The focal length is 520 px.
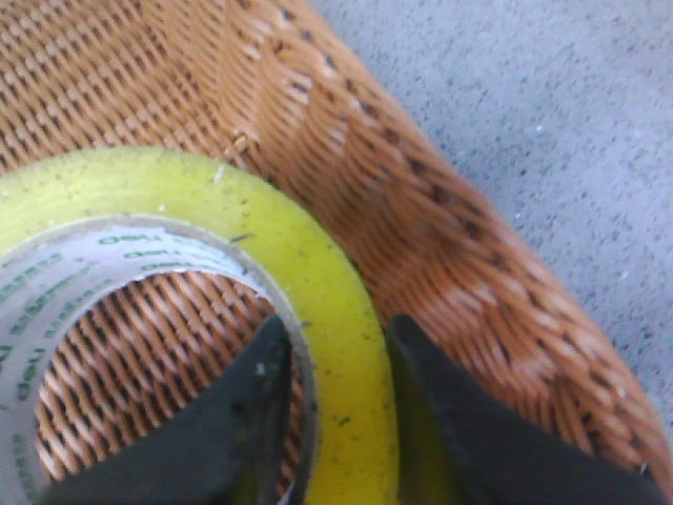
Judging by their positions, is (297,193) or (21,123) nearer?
(297,193)

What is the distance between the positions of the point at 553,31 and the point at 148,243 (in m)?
0.191

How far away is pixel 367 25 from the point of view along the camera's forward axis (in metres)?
0.231

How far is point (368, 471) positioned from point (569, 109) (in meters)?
0.173

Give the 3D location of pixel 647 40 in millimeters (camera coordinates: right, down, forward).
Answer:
(128, -79, 215)

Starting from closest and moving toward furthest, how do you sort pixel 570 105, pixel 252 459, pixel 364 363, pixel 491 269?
pixel 252 459
pixel 364 363
pixel 491 269
pixel 570 105

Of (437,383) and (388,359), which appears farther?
(388,359)

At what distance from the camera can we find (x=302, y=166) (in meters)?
0.180

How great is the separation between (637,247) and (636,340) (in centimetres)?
3.4

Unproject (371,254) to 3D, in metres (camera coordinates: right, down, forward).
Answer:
(0.011, 0.008, 0.172)

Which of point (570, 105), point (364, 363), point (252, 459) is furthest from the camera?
point (570, 105)

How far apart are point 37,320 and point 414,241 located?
10.1cm

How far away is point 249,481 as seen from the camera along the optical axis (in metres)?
0.065

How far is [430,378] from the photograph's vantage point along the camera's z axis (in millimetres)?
85

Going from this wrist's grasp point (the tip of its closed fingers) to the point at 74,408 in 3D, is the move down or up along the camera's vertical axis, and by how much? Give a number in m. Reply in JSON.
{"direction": "down", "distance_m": 0.030}

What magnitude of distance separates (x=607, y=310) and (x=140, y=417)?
0.170m

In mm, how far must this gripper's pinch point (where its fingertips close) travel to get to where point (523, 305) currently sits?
50

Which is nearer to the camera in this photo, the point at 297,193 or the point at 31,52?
the point at 297,193

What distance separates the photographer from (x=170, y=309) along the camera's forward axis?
7.57 inches

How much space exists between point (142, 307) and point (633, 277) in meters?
0.180

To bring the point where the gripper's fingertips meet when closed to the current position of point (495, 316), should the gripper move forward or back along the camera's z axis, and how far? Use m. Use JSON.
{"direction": "forward", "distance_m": 0.019}

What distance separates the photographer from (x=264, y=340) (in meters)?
0.099

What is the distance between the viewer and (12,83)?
22.4 cm

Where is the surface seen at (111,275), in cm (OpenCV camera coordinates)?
(-5.9, 1.1, 13.6)

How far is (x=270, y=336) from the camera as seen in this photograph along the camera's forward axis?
101mm

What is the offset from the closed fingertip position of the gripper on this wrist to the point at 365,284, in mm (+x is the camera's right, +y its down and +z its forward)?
(10, -14, 66)

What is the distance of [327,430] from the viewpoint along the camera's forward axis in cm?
9.5
